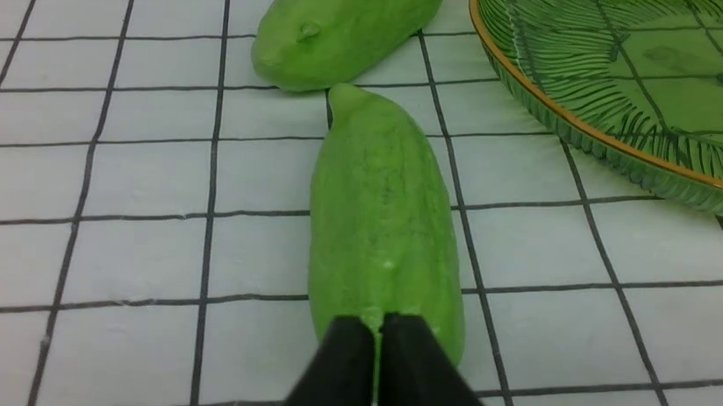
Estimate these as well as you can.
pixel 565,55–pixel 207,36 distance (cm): 17.1
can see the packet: N
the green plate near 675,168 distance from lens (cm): 26.9
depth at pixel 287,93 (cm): 35.0
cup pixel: Not in the image
